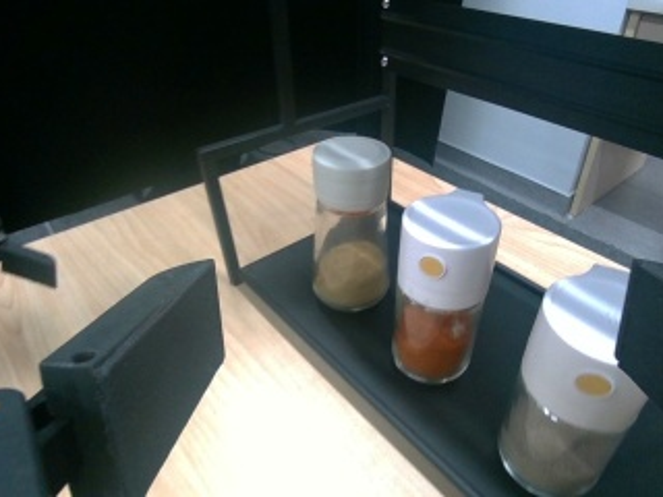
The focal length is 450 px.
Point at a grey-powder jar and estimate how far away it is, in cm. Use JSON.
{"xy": [568, 396], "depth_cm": 21.4}
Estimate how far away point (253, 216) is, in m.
0.532
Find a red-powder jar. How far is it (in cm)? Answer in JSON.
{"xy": [440, 290], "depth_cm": 27.8}
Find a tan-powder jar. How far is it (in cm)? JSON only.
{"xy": [351, 220], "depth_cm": 35.1}
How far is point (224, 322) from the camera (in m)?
0.400
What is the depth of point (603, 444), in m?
0.231
